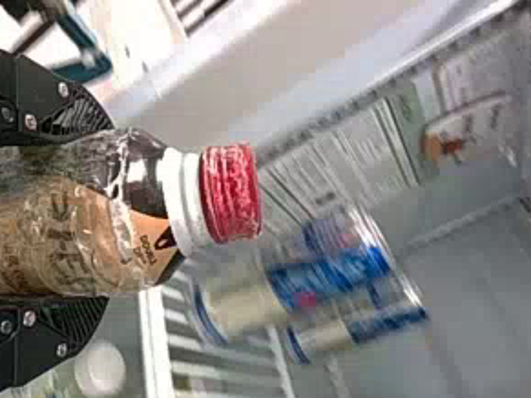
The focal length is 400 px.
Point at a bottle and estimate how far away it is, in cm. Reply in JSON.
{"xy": [77, 218], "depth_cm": 12.0}
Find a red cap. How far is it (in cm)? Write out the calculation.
Location: (229, 163)
Endpoints: (223, 147), (235, 237)
Size in the image = sqrt((235 - 223)^2 + (237 - 147)^2) = 91 px
Real size: about 2.8 cm
Distance from the camera = focal length * real size / size in the image = 400 * 2.8 / 91 = 12.3 cm
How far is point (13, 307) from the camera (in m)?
0.120
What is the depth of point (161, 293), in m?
0.260
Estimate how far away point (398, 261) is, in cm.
51.0
